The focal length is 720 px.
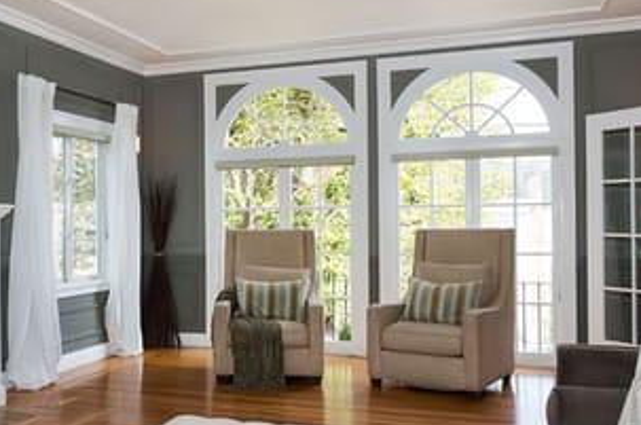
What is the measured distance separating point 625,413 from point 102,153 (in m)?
5.00

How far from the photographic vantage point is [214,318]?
533 cm

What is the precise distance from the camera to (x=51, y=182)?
17.5 feet

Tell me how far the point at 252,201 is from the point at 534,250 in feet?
8.12

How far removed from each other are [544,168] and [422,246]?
1.26 metres

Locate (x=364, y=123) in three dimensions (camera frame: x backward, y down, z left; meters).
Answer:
(-6.41, -0.77, -0.36)

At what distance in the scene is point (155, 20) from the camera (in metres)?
5.43

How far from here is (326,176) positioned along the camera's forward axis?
6618 mm

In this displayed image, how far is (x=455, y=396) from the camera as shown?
5069 mm

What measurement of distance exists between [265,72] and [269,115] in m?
0.39

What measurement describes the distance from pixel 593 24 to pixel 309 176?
2.56 metres

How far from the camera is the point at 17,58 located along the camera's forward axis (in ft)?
16.8

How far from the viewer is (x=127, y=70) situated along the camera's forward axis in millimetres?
6681

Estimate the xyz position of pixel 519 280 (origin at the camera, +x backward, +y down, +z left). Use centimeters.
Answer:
(-619, 56, -160)

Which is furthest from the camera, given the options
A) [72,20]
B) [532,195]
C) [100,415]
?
[532,195]

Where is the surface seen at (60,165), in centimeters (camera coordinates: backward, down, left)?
(-577, -39, 216)

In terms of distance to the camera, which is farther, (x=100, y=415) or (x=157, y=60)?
(x=157, y=60)

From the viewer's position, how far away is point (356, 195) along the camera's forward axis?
21.1 feet

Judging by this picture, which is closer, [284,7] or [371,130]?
[284,7]

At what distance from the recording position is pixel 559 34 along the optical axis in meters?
6.07

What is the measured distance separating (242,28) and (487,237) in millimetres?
2489

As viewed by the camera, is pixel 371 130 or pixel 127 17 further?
pixel 371 130

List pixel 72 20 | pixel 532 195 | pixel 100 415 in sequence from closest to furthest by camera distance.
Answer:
pixel 100 415 < pixel 72 20 < pixel 532 195
